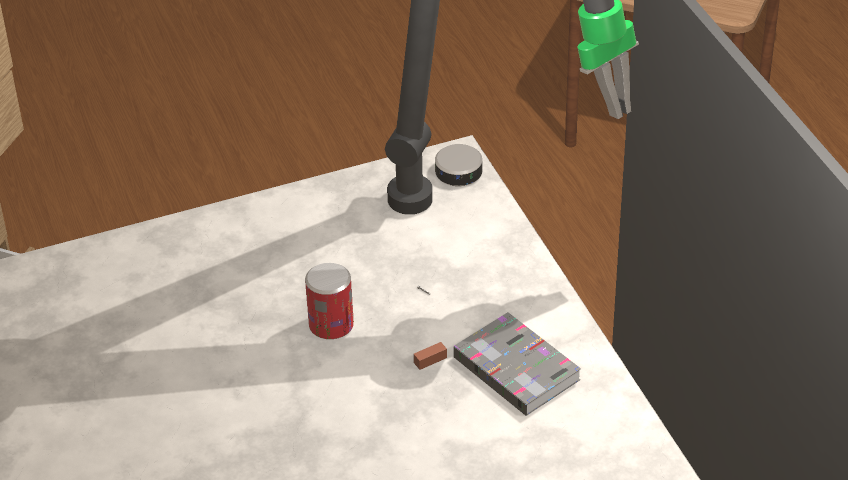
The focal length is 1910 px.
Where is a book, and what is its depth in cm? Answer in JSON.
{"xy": [517, 363], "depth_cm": 304.6}
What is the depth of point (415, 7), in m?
3.072
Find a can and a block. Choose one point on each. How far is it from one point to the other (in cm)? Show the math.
Can: at (329, 300), depth ~ 306.7 cm
Block: at (430, 355), depth ~ 306.9 cm
Difference across the image ~ 18.4 cm
Depth difference = 306.9 - 306.7 = 0.2 cm
Straight-line distance = sqrt(difference across the image**2 + depth difference**2) = sqrt(18.4**2 + 0.2**2) = 18.4 cm
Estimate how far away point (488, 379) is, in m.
3.038
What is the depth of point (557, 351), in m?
3.064
